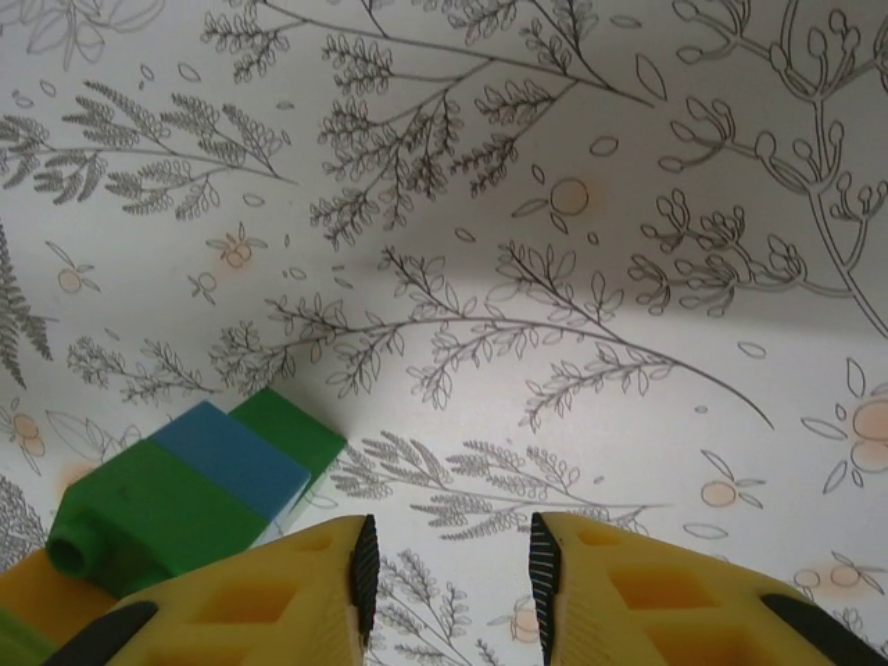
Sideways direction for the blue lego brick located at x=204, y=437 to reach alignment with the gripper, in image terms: right.
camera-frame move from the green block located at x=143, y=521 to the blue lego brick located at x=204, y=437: 0.4 centimeters to the right, 1.5 centimeters up and 2.2 centimeters forward
